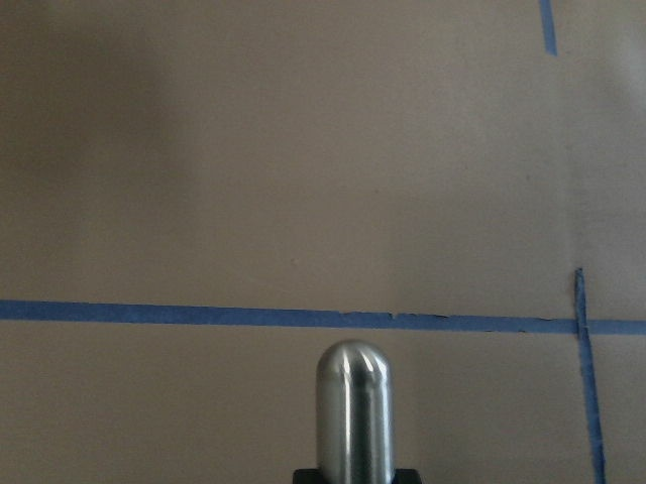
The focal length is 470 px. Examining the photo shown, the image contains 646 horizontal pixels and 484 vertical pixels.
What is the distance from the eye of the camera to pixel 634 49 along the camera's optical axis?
1.234ft

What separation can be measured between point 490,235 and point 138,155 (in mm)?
222

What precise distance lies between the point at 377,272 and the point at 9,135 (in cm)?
21.8

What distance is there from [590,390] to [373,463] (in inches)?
8.70

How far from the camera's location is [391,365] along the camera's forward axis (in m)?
0.275

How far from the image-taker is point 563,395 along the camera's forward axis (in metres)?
0.297

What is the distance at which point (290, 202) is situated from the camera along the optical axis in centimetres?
28.1

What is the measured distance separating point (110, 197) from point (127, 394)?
106 mm

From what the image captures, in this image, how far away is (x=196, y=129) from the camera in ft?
0.907

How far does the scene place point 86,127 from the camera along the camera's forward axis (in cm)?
26.2

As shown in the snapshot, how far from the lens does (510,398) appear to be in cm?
28.8

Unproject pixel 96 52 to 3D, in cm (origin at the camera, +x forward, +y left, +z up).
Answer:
(27.2, 13.2, 11.2)

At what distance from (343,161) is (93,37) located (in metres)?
0.164

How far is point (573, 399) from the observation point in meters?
0.298

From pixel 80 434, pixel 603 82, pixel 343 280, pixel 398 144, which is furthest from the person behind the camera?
pixel 603 82

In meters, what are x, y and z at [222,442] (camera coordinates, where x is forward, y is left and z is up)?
(0.246, 0.053, -0.103)

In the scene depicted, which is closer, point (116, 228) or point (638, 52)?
point (116, 228)

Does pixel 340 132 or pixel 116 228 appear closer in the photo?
pixel 116 228

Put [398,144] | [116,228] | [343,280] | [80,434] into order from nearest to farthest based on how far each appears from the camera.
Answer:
[80,434] → [116,228] → [343,280] → [398,144]

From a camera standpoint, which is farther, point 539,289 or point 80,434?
point 539,289

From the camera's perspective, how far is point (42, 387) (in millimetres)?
232

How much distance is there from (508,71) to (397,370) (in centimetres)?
22.9

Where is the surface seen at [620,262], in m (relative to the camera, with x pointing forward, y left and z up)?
(0.329, -0.208, -0.013)
